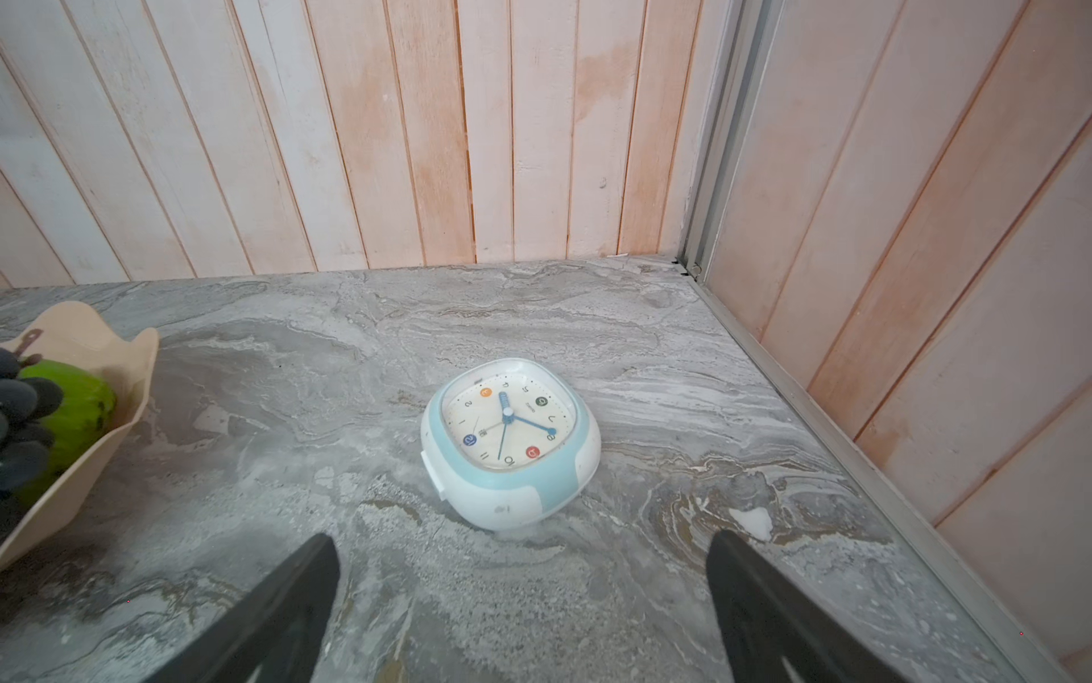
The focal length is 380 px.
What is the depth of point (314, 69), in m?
0.378
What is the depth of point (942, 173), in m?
0.235
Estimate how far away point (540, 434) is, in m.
0.218
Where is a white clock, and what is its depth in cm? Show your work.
Location: (509, 430)
Opposite edges: (432, 481), (584, 404)
Span in pixels = sqrt((584 - 432)**2 + (481 - 404)**2) = 170 px
True span ~ 9.7 cm
Distance from the camera = focal length * true span / span in pixels = 380 * 9.7 / 170 = 21.7 cm
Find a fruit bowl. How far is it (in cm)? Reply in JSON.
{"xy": [70, 335], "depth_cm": 27.1}
